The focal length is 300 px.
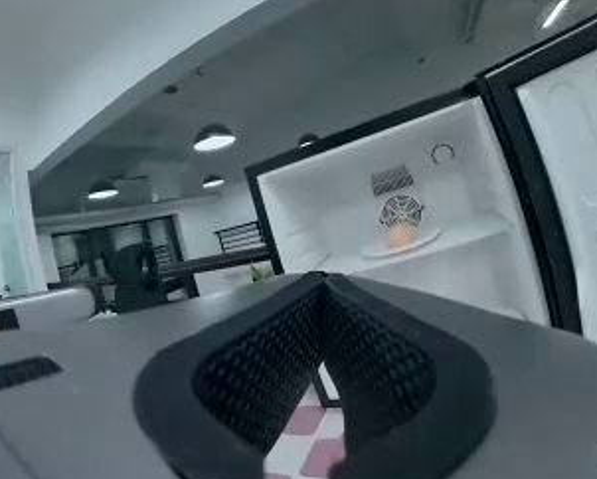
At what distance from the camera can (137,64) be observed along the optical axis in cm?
162.0

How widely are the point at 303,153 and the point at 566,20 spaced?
5.753 metres

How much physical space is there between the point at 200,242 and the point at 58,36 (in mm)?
5072

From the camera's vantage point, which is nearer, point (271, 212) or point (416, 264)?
point (271, 212)

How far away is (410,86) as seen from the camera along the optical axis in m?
4.287

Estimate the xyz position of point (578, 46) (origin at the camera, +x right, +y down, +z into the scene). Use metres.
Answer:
(0.296, -0.175, 0.190)

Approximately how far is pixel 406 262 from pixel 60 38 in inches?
129.08

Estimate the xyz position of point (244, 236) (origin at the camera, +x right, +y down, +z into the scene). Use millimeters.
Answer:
(-1136, -41, 6434)

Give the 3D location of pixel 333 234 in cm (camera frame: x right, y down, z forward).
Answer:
(7.7, -1.0, 68.9)

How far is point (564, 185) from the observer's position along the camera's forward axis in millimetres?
268

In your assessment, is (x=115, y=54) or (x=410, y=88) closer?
(x=115, y=54)

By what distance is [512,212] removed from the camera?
1.212 ft

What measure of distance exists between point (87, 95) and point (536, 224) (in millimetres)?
2769

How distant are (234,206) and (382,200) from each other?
5.938 meters

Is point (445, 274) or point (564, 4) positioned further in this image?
point (564, 4)

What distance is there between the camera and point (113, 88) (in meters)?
1.775

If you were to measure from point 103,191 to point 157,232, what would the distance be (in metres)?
1.574

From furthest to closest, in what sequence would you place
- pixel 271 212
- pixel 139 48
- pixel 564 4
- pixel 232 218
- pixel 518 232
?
pixel 232 218 → pixel 564 4 → pixel 139 48 → pixel 271 212 → pixel 518 232

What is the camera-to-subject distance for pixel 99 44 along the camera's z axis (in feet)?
5.776

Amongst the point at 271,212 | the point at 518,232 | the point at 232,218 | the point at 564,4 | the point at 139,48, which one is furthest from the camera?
the point at 232,218

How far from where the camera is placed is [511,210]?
37.8 centimetres

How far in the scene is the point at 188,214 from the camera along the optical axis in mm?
6588

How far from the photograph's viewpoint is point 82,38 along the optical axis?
1839mm
